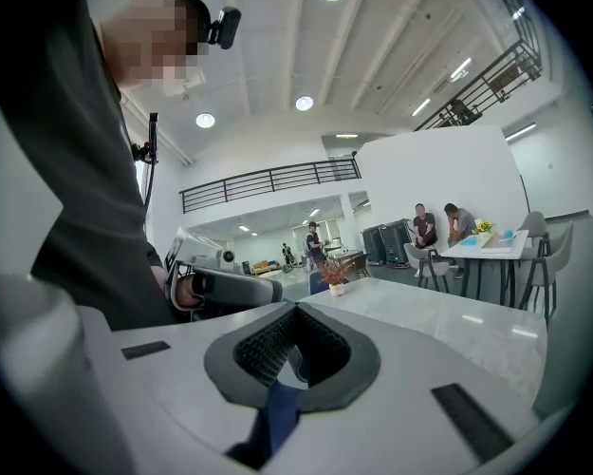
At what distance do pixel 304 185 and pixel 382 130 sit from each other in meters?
4.48

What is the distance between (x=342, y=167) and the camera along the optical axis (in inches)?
191.35

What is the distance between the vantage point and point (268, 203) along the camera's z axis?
4.41 metres

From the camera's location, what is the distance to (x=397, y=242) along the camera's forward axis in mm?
2969

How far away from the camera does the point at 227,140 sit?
4182 millimetres

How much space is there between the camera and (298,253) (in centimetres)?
685.6

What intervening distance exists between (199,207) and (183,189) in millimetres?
975

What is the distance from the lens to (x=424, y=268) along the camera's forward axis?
129.3cm

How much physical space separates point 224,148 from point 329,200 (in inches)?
164.36

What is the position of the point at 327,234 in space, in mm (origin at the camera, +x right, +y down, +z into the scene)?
(1407, -148, 6331)

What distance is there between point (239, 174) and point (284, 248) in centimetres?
374.5

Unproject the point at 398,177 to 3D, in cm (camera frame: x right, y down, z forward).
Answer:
(276.2, -161.2, 319.1)

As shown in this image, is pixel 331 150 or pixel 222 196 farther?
pixel 331 150

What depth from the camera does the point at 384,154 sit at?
348.7cm

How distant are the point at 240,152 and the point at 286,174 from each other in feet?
5.88

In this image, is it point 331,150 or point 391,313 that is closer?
point 391,313

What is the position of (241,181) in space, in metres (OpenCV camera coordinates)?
(-1.794, -1.802, 4.313)

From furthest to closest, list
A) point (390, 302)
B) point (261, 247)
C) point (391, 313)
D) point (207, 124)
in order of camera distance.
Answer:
point (261, 247) → point (207, 124) → point (390, 302) → point (391, 313)

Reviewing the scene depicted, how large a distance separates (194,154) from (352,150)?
6183 mm

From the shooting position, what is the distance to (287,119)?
432.8 centimetres

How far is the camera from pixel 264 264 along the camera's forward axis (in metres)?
6.60

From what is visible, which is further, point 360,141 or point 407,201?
point 360,141

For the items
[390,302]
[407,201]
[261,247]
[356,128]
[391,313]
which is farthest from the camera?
[261,247]
